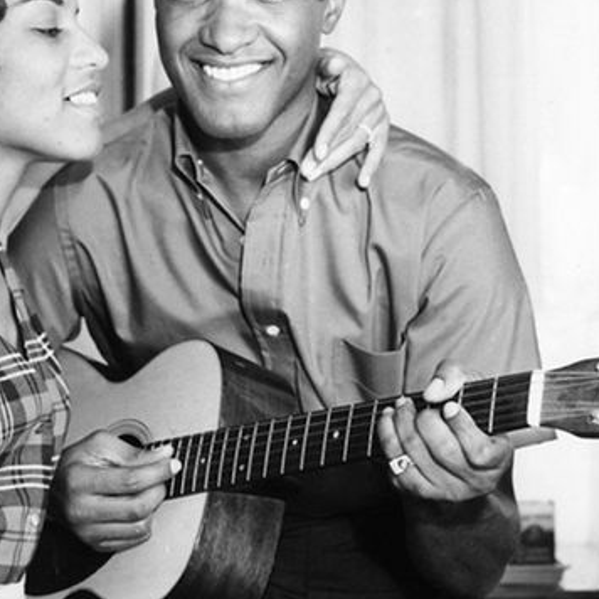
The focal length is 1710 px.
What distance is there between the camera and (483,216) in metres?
2.38

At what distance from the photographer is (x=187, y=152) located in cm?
252

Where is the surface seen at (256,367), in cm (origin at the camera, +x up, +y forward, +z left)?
(-10, 244, 6)

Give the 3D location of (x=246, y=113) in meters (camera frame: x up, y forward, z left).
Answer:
(0.26, 2.42, 0.07)

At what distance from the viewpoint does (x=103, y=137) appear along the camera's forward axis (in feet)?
8.63

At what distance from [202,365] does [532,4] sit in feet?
3.94

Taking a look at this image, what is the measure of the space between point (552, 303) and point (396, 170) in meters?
0.97

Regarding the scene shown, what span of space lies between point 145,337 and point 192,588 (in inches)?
16.6

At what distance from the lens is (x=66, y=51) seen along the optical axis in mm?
2019

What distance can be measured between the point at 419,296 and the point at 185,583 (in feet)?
1.68

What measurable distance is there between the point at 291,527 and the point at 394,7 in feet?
3.91

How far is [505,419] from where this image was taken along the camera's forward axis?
2.00 m

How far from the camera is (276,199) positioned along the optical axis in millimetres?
2465

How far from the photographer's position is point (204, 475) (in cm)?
238

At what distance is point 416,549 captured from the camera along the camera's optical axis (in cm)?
233

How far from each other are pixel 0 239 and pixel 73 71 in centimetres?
22

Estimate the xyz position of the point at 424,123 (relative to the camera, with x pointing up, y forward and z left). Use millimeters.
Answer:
(330, 3250, -234)

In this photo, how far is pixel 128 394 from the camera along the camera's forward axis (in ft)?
8.33
